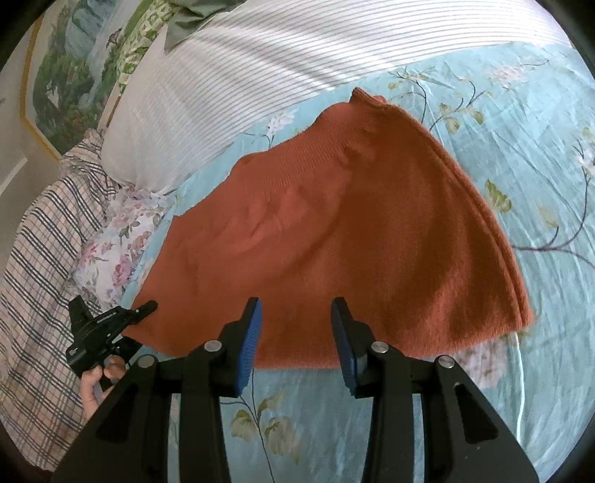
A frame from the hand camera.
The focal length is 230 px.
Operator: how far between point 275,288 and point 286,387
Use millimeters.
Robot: The real-world distance between point 275,288 and point 286,387 is approximately 83 millimeters.
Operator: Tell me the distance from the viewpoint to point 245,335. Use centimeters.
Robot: From the viewpoint of this photo, point 245,335 is 8.6 centimeters away.
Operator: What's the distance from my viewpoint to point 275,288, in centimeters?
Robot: The depth of point 275,288 is 18.9 centimeters.
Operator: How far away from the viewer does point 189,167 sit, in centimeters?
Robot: Point 189,167 is at a depth of 55.1 centimeters.
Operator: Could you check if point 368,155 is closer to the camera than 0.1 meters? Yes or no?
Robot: no
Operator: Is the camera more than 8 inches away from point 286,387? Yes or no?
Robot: no
